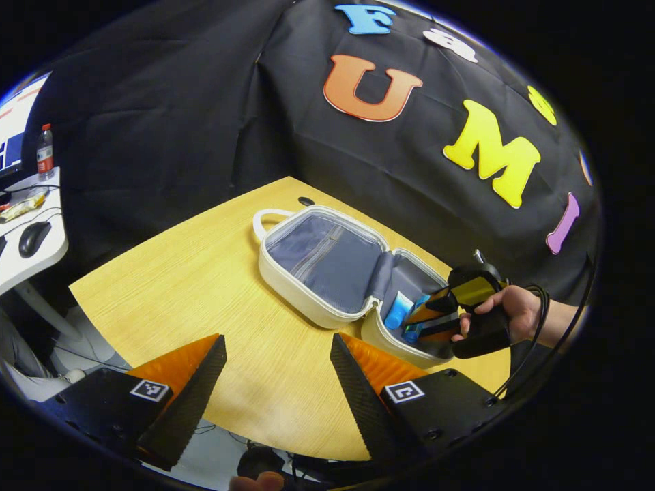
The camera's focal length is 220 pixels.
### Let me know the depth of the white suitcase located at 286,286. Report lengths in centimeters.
28.2

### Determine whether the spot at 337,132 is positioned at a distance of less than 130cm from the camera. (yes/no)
yes

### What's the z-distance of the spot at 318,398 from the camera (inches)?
8.4

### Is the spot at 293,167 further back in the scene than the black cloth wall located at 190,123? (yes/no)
yes

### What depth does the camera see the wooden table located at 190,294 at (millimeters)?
246

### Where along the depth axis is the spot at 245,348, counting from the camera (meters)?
0.229

